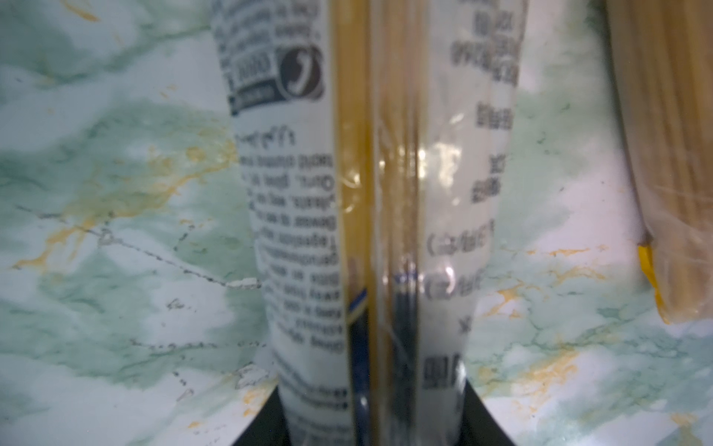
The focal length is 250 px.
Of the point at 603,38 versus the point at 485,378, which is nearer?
the point at 603,38

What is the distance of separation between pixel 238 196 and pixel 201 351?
0.057 metres

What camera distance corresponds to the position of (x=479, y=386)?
113mm

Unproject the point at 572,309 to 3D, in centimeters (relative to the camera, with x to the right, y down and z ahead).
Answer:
(9.0, 4.3, 11.2)

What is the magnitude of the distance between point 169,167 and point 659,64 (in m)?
0.154

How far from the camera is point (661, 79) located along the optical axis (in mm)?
77

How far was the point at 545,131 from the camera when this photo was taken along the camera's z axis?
0.093m

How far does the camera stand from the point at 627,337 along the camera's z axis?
4.75 inches

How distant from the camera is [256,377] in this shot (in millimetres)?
97

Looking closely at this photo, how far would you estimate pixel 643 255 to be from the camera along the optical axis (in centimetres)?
11.0

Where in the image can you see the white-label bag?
(301,231)

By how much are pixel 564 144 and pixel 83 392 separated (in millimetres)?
194

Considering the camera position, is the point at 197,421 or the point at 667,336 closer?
the point at 197,421

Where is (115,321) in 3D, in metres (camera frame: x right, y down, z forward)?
(-0.088, 0.036, 0.085)

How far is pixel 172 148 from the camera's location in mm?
77

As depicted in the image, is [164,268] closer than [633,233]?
Yes

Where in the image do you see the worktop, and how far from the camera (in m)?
[97, 193], 0.076 m

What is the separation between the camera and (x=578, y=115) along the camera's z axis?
94mm

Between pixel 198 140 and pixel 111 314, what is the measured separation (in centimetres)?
6.4
